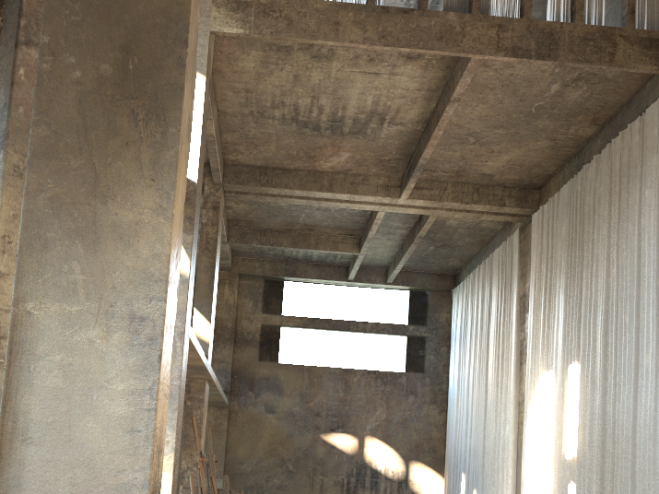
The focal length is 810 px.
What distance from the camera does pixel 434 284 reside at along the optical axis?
30.2 m

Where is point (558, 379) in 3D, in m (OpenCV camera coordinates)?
(5.11, 2.95, 18.06)

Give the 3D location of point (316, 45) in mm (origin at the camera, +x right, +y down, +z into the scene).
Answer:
(-246, -3552, 15382)

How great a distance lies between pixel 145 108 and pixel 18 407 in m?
2.37

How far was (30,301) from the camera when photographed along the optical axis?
573 centimetres

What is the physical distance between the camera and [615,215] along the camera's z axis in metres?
16.2

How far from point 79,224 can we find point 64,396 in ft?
4.11

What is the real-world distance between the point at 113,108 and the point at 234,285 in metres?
23.6

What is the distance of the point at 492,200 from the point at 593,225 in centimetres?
444

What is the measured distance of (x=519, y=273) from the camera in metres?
22.1

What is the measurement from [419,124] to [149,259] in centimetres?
1312

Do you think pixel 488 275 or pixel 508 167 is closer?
pixel 508 167

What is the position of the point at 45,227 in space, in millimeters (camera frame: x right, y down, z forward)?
(-2047, -141, 5879)

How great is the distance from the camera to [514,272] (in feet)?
73.5

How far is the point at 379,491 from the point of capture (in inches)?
1116

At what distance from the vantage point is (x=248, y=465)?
28204 millimetres

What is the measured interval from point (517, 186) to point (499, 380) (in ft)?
17.3

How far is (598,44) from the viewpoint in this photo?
14453mm

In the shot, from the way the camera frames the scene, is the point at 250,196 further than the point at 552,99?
Yes

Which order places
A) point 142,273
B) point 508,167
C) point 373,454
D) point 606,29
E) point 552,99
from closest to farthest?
point 142,273, point 606,29, point 552,99, point 508,167, point 373,454

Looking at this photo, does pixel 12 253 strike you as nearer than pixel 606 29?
Yes

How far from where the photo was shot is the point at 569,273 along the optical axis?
1820 centimetres

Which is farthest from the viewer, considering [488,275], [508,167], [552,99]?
[488,275]
